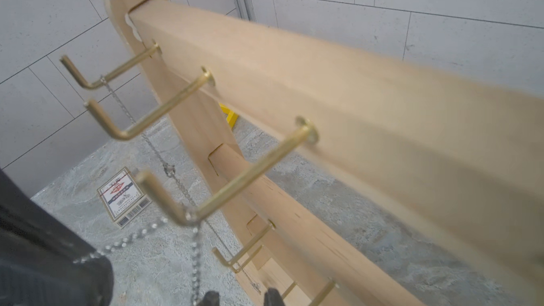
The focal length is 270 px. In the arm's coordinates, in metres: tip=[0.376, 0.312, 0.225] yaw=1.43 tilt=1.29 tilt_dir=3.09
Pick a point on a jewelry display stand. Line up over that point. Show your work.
Jewelry display stand: pixel (409, 125)
Going straight down, the gripper lands: below the picture
Offset right in the picture: about 0.046 m
Offset up in the picture: about -0.004 m
Picture right, in the arm's axes = (cos(yaw), sin(yaw)) = (cos(1.43), sin(1.43)) = (0.140, 0.990)
Picture up, in the arm's axes = (-sin(yaw), cos(yaw)) = (-0.990, 0.140)
Move = offset right * picture right + offset up * picture up = 0.046 * (0.140, 0.990) + (-0.004) * (-0.990, 0.140) = (0.010, 0.045) m
Target = tip + move = (0.376, 0.312) + (0.010, 0.045) = (0.386, 0.357) m
Length of the move = sqrt(0.010^2 + 0.045^2) = 0.046 m
Lined up before moving (within 0.02 m)? 0.046 >= 0.02, so no
